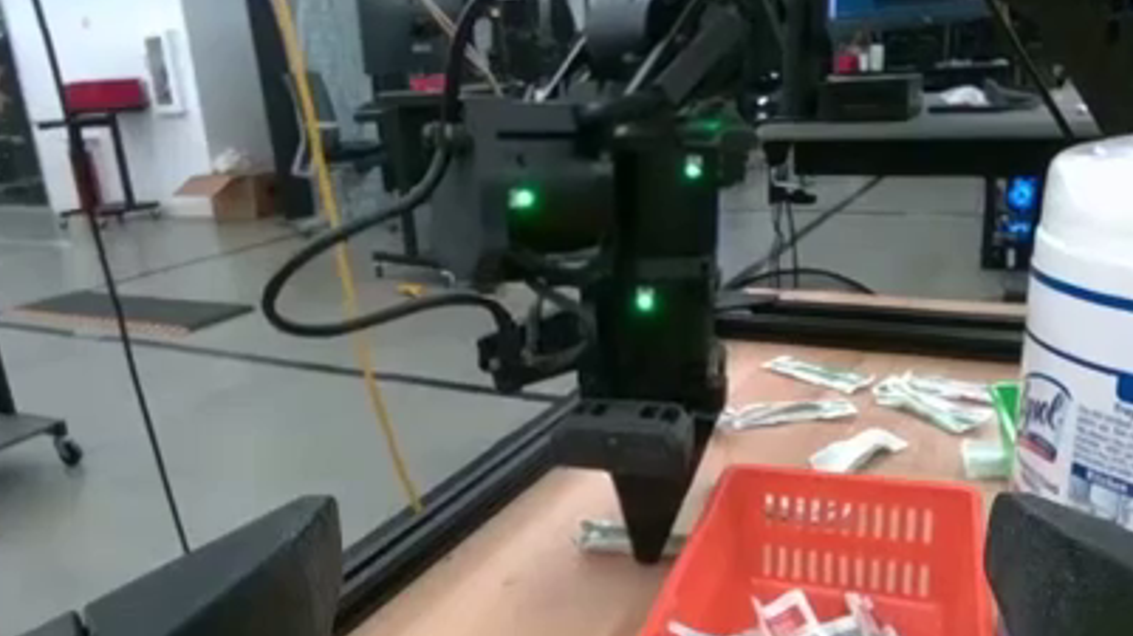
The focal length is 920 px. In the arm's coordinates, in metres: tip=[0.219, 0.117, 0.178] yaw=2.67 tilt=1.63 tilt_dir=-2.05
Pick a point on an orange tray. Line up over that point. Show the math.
Orange tray: pixel (815, 626)
Spot straight below the gripper: below the picture
Error right in the picture ≈ 0.071 m
Error up in the picture ≈ 0.222 m
Picture right, in the arm's axes = (cos(yaw), sin(yaw)) = (cos(2.67), sin(2.67)) = (-0.891, 0.454)
Picture up, in the arm's axes = (-sin(yaw), cos(yaw)) = (-0.454, -0.891)
Move = error right × picture right + error up × picture up = 0.071 × (-0.891, 0.454) + 0.222 × (-0.454, -0.891) = (-0.164, -0.166) m
Target = tip + move = (0.219, 0.117) + (-0.164, -0.166) = (0.055, -0.049) m
Distance to move = √((-0.164)² + (-0.166)²) = 0.233 m
Lined up to begin with (within 0.02 m)? 0.233 ≥ 0.02, so no
